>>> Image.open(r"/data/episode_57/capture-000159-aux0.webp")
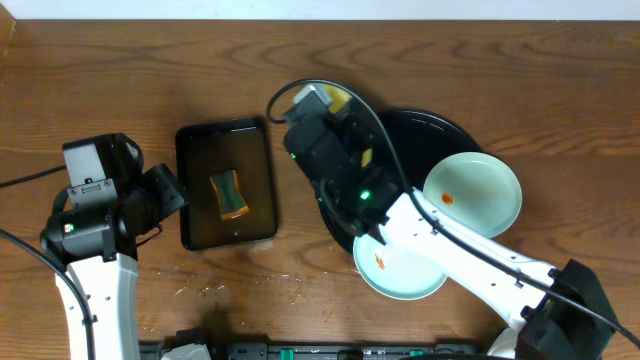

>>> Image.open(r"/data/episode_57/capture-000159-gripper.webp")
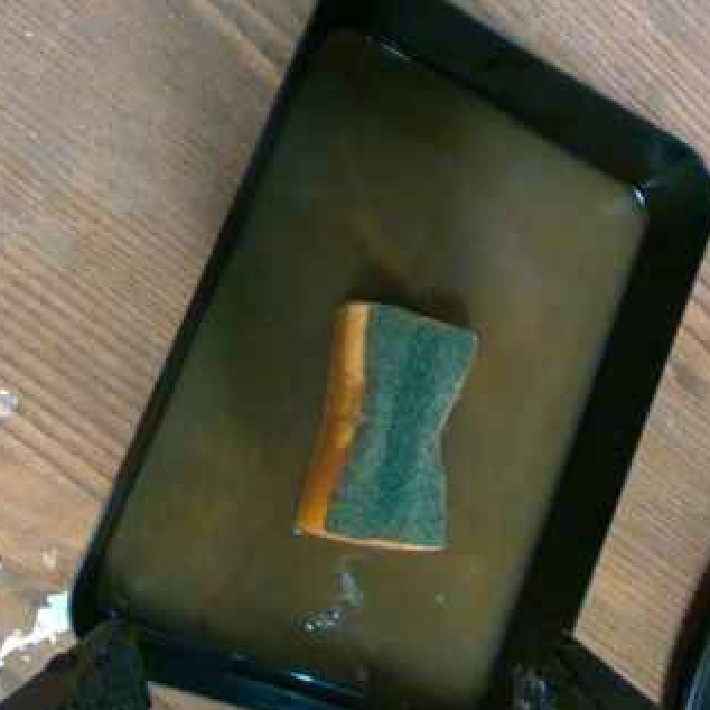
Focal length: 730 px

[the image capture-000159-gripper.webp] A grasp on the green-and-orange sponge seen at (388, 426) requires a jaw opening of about 2 inches.
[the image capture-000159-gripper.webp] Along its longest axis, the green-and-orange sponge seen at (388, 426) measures 4 inches.
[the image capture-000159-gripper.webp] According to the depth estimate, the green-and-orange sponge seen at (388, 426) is 11 inches from the camera.
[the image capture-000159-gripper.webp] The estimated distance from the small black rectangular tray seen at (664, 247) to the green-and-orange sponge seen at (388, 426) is 6 inches.
